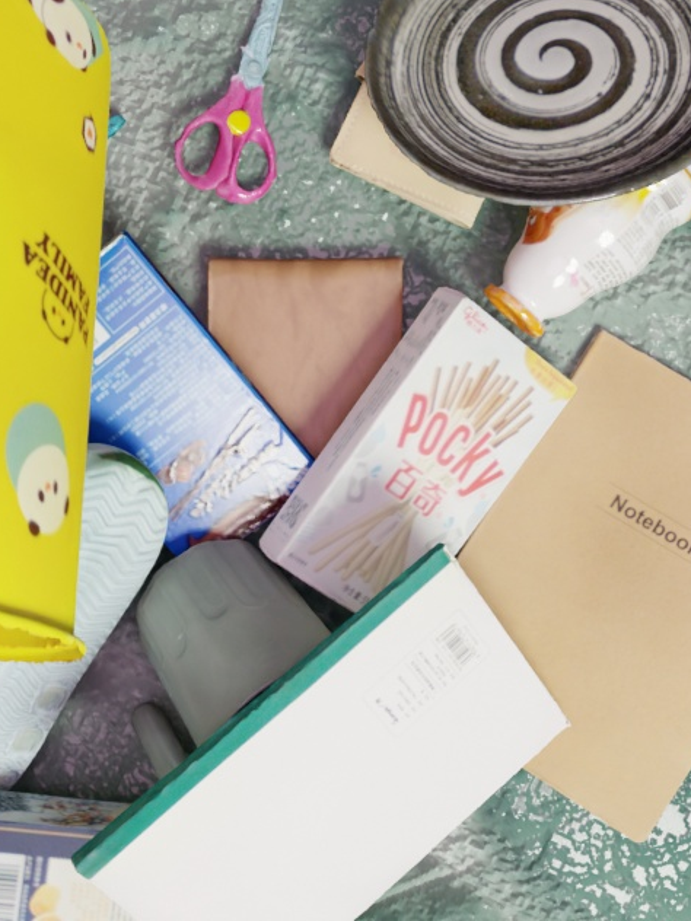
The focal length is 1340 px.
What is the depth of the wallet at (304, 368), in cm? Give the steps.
Edges: (206, 325), (404, 325)
True span: about 10.2 cm
Apparent span = 404 - 206 = 198 px
Distance = focal length * true span / apparent span = 1340 * 10.2 / 198 = 69.0 cm
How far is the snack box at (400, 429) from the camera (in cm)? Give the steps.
Edges: (511, 332), (324, 595)
True span: about 15.9 cm
Apparent span = sqrt((511 - 324)^2 + (595 - 332)^2) = 323 px
Distance = focal length * true span / apparent span = 1340 * 15.9 / 323 = 66.0 cm
